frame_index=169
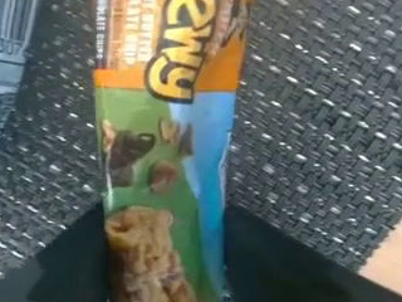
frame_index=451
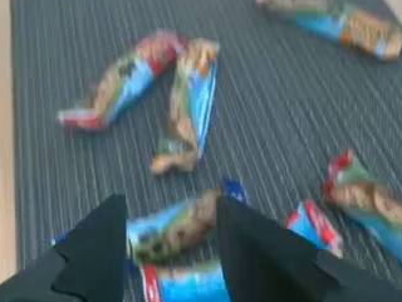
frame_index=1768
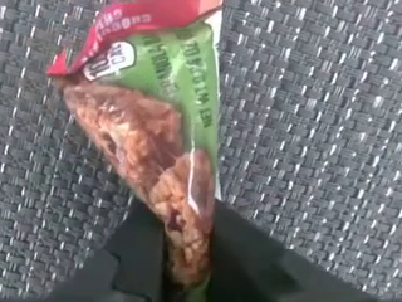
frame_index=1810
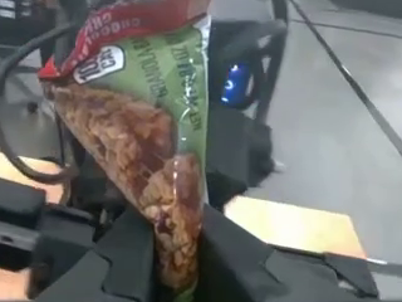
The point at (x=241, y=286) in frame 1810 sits seven centimetres from the camera.
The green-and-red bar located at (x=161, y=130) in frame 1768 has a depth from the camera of nine centimetres.
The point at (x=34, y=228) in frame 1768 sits eleven centimetres from the camera.
